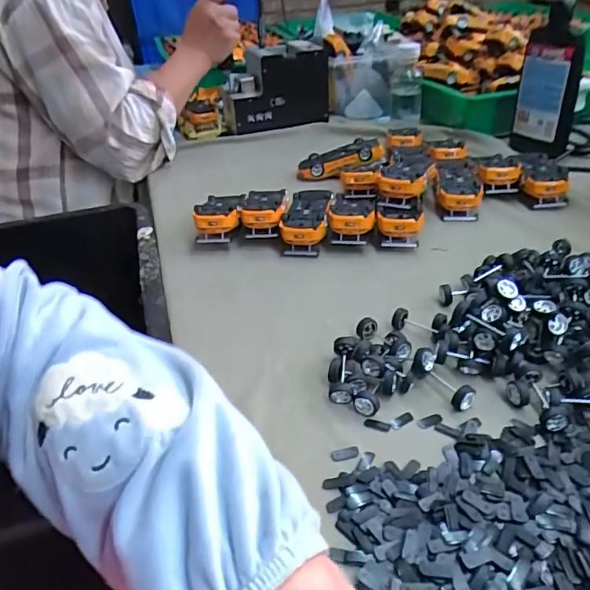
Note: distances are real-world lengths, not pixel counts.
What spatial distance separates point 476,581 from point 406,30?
39.23 inches

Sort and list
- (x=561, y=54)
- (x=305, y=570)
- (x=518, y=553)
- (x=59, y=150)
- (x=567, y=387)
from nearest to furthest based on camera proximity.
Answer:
(x=305, y=570) → (x=518, y=553) → (x=567, y=387) → (x=561, y=54) → (x=59, y=150)

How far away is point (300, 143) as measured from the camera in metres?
0.886

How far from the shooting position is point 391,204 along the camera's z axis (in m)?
0.594

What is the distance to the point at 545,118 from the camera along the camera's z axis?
738 mm

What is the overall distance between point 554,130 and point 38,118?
2.458ft

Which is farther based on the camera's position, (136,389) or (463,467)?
(463,467)

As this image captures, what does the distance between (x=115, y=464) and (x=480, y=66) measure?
871mm

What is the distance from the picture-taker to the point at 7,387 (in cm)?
23.3

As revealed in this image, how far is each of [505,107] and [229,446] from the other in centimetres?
78.5

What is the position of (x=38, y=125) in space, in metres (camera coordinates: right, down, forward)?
(-0.383, -0.254, 0.767)

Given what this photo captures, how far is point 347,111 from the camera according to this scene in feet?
3.251

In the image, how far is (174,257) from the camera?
2.056 feet

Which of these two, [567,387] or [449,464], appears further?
[567,387]

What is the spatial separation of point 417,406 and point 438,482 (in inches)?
2.82

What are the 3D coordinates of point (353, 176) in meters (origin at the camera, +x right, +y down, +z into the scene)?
(0.072, -0.147, 0.633)

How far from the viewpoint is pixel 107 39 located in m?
0.731

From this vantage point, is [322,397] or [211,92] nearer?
[322,397]

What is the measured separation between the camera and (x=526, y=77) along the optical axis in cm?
73.0

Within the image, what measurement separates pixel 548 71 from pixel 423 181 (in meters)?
0.289

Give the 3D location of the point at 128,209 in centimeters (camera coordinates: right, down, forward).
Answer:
(-23.4, -12.0, 72.0)

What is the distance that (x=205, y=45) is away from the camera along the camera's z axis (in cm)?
85.4

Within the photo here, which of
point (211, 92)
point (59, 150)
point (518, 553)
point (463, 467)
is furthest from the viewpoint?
point (211, 92)
